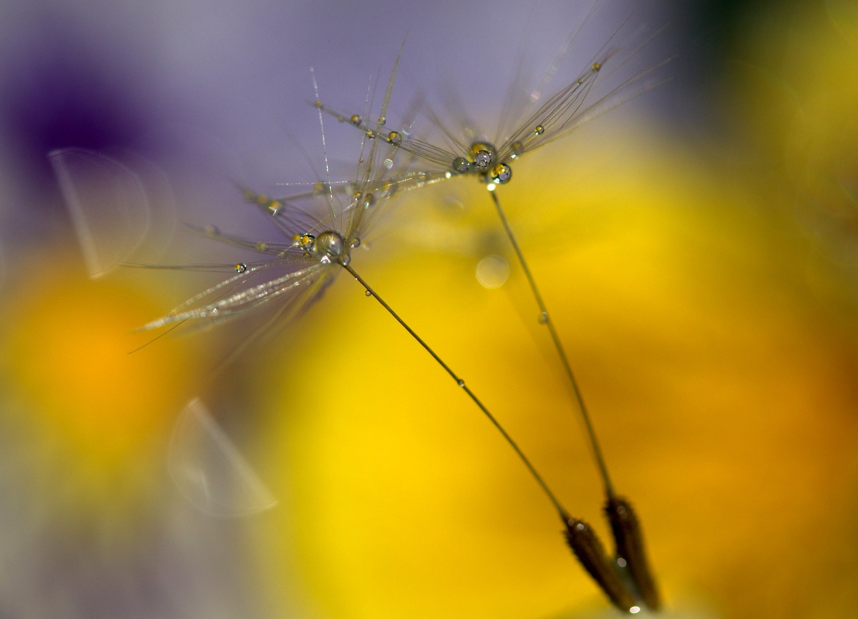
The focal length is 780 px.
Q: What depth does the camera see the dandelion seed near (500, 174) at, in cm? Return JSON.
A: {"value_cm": 2.1}
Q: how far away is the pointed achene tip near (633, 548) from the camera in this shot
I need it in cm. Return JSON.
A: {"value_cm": 2.1}
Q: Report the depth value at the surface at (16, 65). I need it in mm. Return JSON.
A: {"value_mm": 32}
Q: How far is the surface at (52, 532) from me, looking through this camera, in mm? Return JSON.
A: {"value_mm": 31}
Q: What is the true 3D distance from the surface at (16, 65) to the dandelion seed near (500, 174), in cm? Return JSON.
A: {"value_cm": 2.3}
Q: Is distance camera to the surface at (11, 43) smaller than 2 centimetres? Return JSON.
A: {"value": false}
